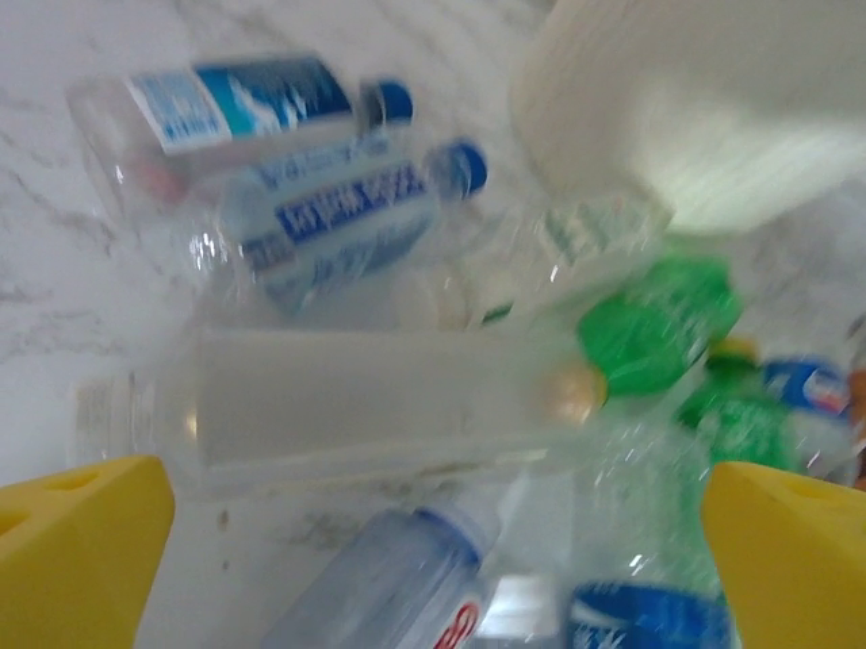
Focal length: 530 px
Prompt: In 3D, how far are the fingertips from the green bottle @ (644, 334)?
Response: The green bottle @ (644, 334) is 8.4 inches away.

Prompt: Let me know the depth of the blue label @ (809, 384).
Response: 13.0 inches or so.

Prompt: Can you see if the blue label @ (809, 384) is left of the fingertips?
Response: no

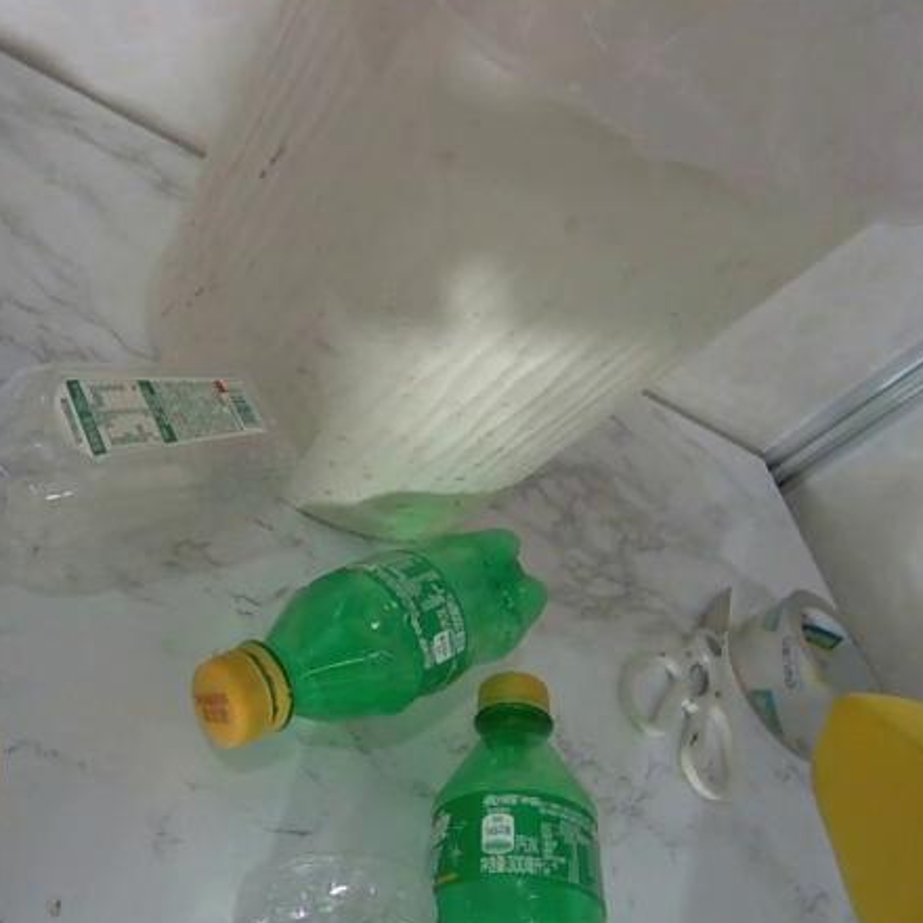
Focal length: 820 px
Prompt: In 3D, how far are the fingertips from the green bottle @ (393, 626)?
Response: The green bottle @ (393, 626) is 7.8 inches away.

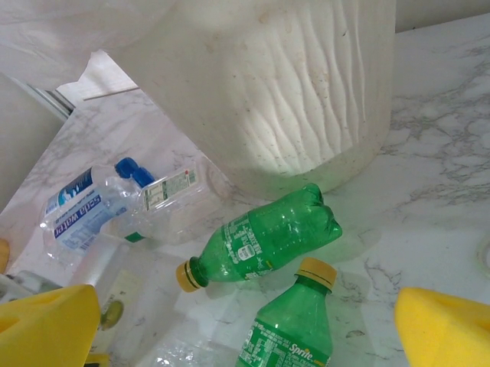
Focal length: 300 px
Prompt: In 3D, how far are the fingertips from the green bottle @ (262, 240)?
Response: The green bottle @ (262, 240) is 6.5 inches away.

